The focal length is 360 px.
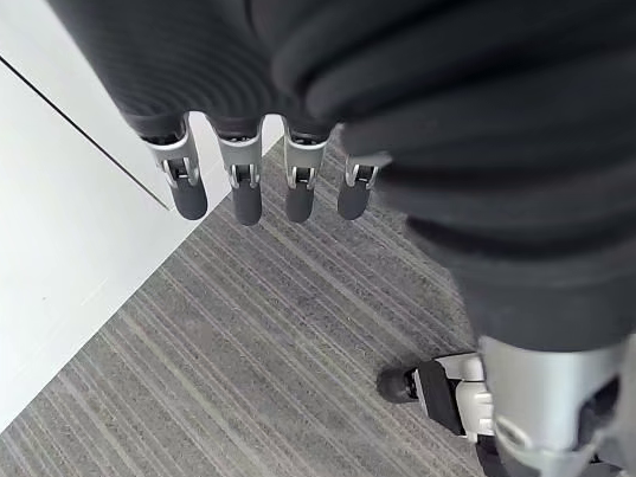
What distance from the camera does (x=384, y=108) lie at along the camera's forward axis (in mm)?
64

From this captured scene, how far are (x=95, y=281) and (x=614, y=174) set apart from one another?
0.688 metres

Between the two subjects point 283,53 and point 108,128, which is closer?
point 283,53

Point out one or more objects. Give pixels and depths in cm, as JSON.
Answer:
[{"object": "white cabinet", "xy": [13, 260], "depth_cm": 47.2}, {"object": "grey striped floor", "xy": [214, 391], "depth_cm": 60.9}]

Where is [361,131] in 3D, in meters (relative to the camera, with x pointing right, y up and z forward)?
(0.008, 0.020, 0.069)

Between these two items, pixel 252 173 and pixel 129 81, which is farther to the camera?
pixel 252 173

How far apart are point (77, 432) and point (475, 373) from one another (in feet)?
2.176

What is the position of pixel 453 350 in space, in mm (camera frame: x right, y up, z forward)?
(231, -192, 608)

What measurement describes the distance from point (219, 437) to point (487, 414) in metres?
0.431

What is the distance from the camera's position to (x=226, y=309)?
2.163ft

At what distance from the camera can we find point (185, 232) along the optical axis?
2.282 ft

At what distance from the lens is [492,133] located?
0.220 feet

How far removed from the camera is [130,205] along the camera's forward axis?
1.752 feet

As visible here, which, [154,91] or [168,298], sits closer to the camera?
[154,91]

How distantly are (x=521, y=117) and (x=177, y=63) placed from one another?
6.5cm

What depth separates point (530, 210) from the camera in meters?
0.070

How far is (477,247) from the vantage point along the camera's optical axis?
78 millimetres

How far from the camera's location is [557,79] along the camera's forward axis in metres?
0.059
